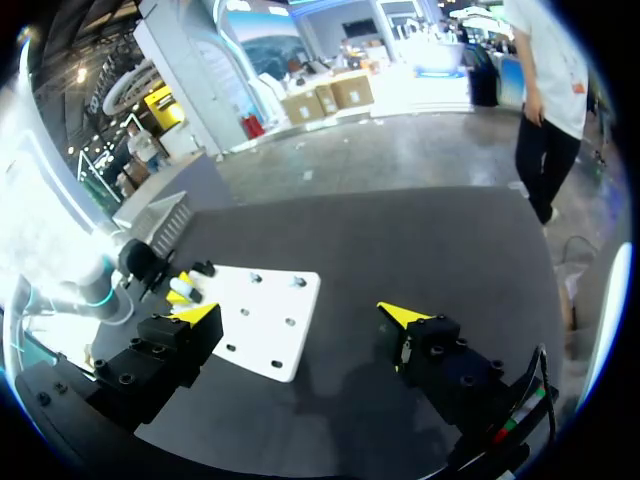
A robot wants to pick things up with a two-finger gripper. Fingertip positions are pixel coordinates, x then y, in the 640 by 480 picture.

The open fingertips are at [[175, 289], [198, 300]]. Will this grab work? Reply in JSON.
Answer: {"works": true}

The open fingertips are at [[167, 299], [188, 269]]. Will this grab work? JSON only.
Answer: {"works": false, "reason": "slips"}

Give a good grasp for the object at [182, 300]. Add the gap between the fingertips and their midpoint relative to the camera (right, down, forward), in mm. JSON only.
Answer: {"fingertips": [[170, 309], [195, 278]], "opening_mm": 82, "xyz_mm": [-236, 116, 340]}

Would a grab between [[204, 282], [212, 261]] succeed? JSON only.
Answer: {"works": true}

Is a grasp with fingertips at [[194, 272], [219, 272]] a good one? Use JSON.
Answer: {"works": true}

